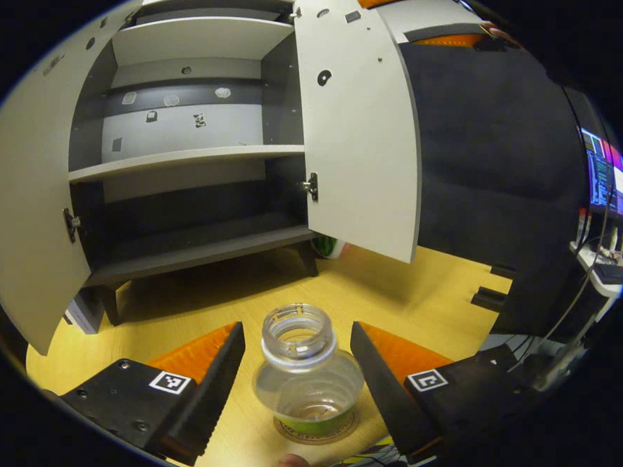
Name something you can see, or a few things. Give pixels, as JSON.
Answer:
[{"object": "clear plastic bottle", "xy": [307, 375]}, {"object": "round coaster", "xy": [315, 439]}]

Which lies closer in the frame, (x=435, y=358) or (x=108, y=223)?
(x=435, y=358)

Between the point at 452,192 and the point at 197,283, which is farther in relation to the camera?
the point at 452,192

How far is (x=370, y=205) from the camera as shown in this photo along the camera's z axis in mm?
321

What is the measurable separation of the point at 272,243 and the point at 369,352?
321 millimetres

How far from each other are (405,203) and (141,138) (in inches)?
24.98

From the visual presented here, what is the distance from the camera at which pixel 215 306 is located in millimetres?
399

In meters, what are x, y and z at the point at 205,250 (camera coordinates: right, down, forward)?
(-0.190, 0.036, 0.370)

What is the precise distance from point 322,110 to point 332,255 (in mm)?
407

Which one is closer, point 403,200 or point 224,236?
point 403,200

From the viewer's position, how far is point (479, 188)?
95.2 centimetres

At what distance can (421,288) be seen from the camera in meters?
0.434

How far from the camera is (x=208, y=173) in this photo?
55.2cm

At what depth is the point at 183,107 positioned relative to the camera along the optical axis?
459 millimetres

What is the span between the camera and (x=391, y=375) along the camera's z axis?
0.079 m

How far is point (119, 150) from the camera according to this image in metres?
0.390

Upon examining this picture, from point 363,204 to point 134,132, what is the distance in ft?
1.985

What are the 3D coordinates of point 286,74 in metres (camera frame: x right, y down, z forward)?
(-0.056, -0.462, 0.436)
